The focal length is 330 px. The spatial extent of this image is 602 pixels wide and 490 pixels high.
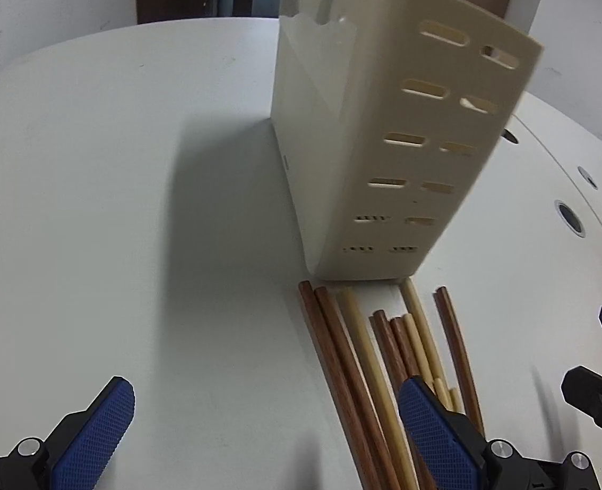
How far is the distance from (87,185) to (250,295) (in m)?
0.135

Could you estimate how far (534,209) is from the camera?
24.0cm

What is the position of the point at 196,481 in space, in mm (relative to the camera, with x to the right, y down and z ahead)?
(-41, 96, 103)

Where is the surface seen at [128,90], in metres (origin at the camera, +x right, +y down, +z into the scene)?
(-0.158, -0.155, 0.257)

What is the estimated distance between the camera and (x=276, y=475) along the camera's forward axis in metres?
0.111

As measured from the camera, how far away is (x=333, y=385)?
0.142 meters

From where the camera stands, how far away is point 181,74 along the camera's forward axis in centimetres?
28.5

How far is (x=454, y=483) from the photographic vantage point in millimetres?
62

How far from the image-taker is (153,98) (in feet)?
0.822

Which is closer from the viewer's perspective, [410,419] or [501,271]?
[410,419]

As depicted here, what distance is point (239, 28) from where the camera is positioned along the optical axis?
43.2 centimetres

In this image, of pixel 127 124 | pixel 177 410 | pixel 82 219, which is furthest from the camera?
pixel 127 124

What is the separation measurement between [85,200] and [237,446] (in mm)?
171

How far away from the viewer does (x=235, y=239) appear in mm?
183

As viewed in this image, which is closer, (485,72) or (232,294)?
(485,72)

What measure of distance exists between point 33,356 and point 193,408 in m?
0.089

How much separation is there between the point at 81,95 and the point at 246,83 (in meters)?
0.167

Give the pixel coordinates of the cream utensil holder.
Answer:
(389, 151)
